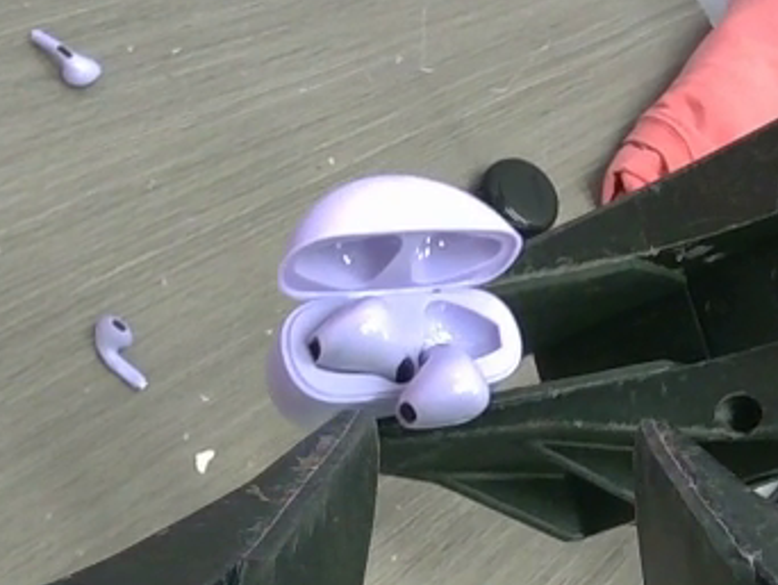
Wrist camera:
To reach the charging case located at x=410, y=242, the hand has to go left.
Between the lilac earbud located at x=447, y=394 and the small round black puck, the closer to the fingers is the lilac earbud.
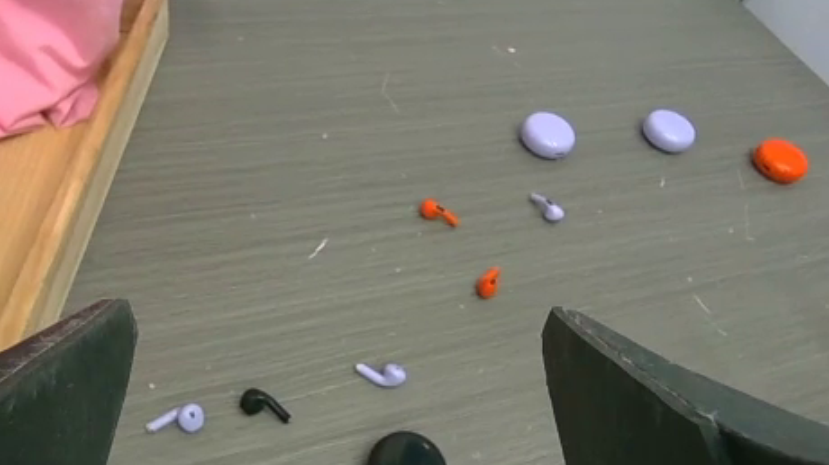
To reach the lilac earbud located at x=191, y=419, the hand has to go left.
